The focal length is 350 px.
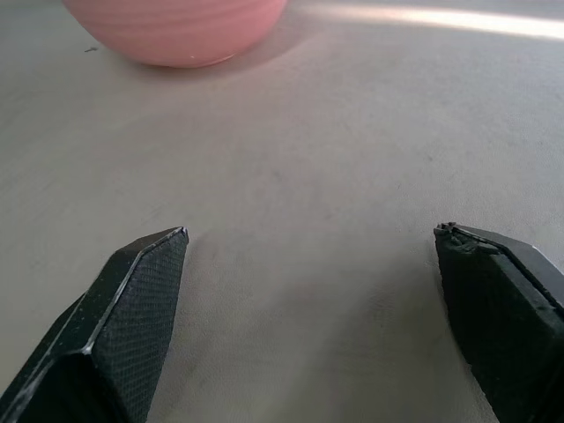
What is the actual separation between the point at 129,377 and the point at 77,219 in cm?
7.7

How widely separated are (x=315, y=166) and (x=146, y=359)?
85mm

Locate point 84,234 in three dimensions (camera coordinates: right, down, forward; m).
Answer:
(-0.066, 0.008, 0.117)

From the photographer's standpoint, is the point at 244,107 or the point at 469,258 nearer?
the point at 469,258

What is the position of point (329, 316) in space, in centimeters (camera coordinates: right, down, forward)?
(1.4, 2.9, 9.3)

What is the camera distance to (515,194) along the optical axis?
0.373 ft

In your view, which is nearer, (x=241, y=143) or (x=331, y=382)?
(x=331, y=382)

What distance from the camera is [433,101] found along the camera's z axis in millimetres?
146

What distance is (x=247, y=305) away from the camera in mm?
97

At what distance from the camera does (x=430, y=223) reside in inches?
4.33

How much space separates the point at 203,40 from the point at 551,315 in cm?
15.7

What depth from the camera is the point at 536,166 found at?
0.393 feet

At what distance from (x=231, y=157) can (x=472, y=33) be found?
0.464ft

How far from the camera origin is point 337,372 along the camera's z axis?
0.276ft

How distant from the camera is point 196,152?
0.14m

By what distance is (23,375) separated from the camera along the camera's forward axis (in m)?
0.05

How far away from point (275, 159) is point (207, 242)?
42 millimetres

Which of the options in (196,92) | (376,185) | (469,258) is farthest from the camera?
(196,92)

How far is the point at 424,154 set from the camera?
0.13 meters

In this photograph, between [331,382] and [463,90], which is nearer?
[331,382]

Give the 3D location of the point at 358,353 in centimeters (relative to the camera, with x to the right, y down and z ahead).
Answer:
(2.0, 3.6, 8.6)

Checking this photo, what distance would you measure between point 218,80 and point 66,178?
0.271 feet

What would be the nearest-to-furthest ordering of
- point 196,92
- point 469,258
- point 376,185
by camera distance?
point 469,258 → point 376,185 → point 196,92
